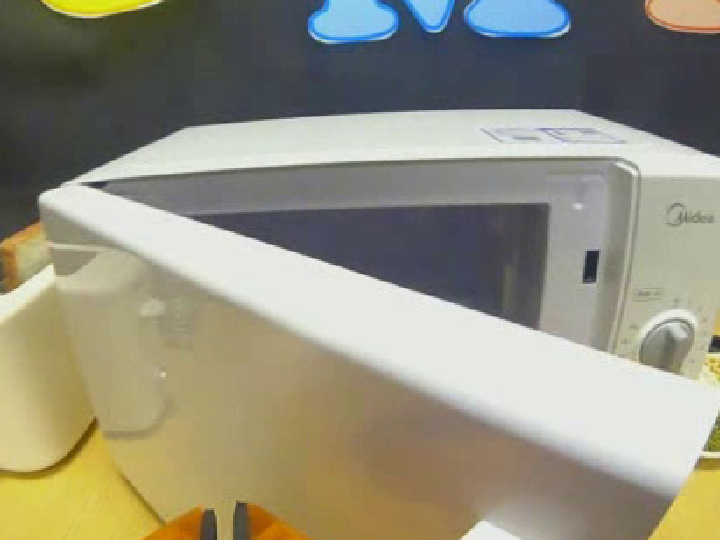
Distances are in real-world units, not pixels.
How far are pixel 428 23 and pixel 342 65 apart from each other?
0.128 metres

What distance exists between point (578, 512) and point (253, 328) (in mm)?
102

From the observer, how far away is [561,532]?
0.335 ft

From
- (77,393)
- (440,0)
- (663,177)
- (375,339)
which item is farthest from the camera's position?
(440,0)

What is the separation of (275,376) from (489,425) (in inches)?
2.70

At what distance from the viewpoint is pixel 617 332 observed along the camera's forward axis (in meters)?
0.302

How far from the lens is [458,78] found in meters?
0.685

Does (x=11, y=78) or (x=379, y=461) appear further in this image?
(x=11, y=78)

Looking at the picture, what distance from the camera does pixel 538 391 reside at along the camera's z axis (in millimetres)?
109

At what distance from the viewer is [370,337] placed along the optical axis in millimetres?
132

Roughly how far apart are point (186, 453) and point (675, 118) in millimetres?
757

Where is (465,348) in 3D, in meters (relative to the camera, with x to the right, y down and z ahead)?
(0.024, 0.019, 0.125)

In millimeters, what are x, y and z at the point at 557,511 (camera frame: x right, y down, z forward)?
(42, 54, 102)

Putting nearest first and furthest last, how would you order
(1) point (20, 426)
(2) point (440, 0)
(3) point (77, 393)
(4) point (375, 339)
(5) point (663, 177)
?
(4) point (375, 339) → (5) point (663, 177) → (1) point (20, 426) → (3) point (77, 393) → (2) point (440, 0)

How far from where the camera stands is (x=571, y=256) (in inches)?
12.28

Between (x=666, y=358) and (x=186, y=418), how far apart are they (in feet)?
0.872

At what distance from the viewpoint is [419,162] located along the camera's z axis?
0.283 meters

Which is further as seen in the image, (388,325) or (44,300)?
(44,300)

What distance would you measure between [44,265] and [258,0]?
0.467 meters

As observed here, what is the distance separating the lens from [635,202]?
0.879 feet

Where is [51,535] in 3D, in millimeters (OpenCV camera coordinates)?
(-197, 206, 304)

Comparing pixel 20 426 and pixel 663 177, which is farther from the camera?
pixel 20 426

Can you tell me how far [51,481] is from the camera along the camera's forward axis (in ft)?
1.179
